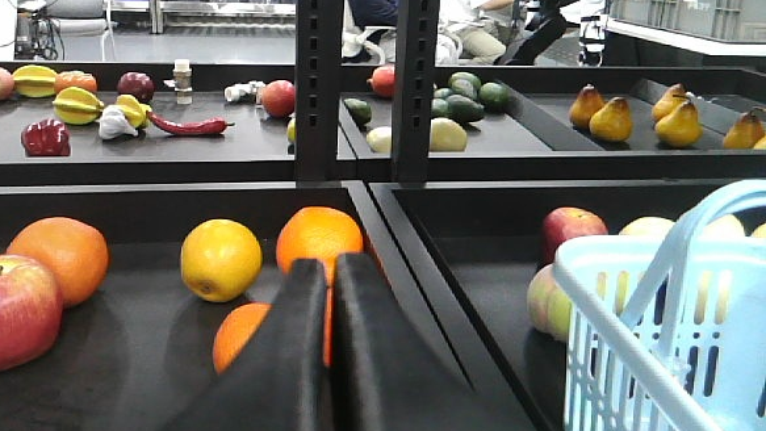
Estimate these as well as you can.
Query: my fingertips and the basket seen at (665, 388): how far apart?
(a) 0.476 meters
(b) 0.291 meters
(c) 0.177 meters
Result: (b) 0.291 meters
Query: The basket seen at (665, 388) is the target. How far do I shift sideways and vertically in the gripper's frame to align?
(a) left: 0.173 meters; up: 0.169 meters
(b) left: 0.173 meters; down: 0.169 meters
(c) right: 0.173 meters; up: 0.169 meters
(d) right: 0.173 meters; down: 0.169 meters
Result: (d) right: 0.173 meters; down: 0.169 meters
